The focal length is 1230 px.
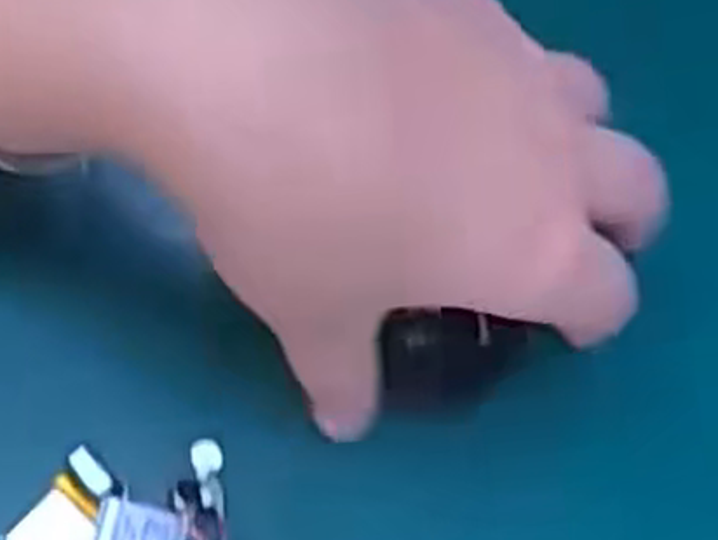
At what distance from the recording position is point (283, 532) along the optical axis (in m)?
0.320

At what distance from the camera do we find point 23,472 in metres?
0.295

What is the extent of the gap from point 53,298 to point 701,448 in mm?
173

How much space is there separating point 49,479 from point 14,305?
0.048 metres

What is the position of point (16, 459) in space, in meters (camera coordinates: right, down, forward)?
(-0.084, 0.047, 0.296)

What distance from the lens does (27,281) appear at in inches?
12.53

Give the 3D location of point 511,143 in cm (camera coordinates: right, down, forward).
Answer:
(2.9, -2.5, 24.9)

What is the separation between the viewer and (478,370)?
0.333 metres

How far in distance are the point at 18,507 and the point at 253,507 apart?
0.200 feet

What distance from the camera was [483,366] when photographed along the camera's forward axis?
33.3 cm

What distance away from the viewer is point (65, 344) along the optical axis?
1.033 feet

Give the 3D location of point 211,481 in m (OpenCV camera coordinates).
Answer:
(-0.036, 0.052, 0.302)

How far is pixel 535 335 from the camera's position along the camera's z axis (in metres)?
0.335

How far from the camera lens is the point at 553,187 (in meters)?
0.257

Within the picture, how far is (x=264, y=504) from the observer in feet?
1.045
